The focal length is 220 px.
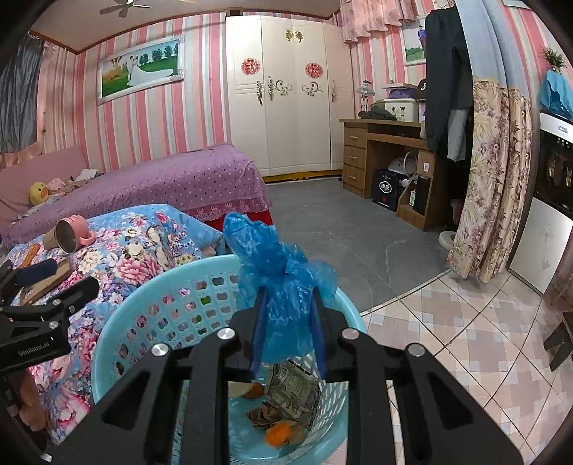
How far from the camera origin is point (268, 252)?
12.1 centimetres

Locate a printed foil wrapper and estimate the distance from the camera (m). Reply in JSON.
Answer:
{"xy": [293, 393], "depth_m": 0.252}

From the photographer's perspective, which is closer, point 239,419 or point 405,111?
point 239,419

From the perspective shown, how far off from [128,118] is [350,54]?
3063 mm

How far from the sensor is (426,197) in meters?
1.267

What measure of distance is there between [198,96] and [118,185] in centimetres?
205.2

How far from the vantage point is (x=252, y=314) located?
0.299 ft

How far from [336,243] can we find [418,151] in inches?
38.00

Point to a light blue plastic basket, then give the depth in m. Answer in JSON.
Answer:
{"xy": [143, 297], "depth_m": 0.203}

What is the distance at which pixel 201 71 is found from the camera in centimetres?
214.9

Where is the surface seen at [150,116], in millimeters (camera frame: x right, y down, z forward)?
(-1796, -1570, 2189)

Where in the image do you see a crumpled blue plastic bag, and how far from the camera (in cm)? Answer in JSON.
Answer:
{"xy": [275, 264], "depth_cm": 12.2}

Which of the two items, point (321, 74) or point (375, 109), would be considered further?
point (321, 74)

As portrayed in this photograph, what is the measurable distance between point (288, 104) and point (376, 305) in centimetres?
226.9

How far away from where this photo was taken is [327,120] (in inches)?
94.64

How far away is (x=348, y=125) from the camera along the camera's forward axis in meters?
1.902

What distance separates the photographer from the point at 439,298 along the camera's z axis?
2.567 feet

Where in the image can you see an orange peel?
(279, 434)

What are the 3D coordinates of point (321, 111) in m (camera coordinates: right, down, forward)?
(0.415, -1.491, 2.336)

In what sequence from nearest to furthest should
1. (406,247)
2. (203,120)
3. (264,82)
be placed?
(406,247), (264,82), (203,120)

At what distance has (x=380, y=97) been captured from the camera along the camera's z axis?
2004 millimetres
